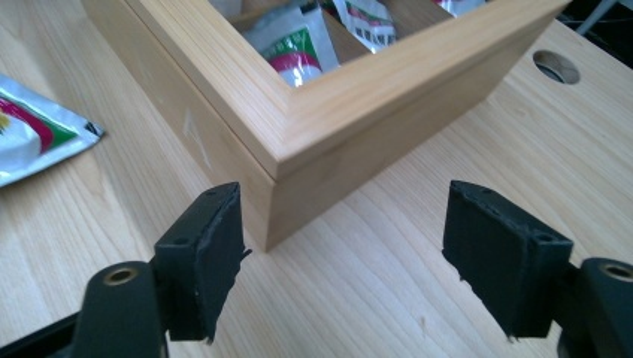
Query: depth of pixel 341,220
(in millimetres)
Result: about 191 millimetres
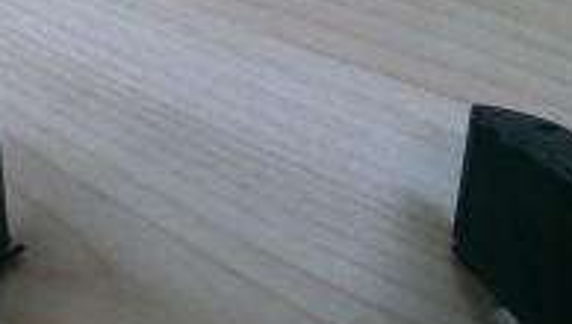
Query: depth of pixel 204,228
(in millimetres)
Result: about 106 millimetres
